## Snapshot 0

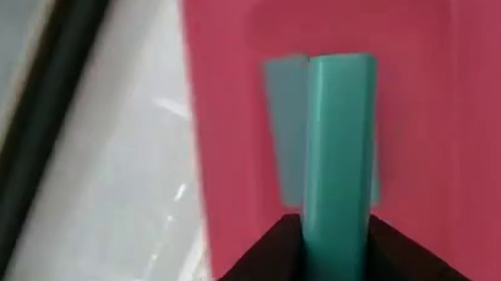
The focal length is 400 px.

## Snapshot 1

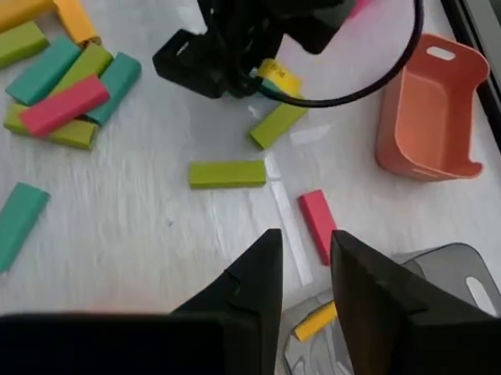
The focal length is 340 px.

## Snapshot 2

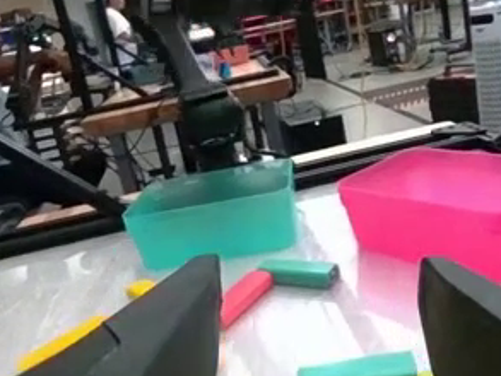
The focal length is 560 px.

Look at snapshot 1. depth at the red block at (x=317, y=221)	34 centimetres
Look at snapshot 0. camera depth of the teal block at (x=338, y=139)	8 centimetres
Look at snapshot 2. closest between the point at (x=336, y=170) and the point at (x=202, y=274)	the point at (x=202, y=274)
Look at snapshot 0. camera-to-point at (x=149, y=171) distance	23 centimetres
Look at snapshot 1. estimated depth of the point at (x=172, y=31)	39 centimetres
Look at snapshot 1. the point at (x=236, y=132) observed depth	37 centimetres
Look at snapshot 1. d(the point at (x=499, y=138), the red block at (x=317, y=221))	28 centimetres
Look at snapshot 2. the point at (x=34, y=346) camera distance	50 centimetres
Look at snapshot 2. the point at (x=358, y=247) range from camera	55 centimetres
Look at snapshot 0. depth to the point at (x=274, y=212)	22 centimetres
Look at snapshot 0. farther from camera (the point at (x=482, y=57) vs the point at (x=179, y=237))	the point at (x=179, y=237)
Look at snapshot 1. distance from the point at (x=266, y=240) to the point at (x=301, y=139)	30 centimetres
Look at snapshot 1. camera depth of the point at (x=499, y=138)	41 centimetres
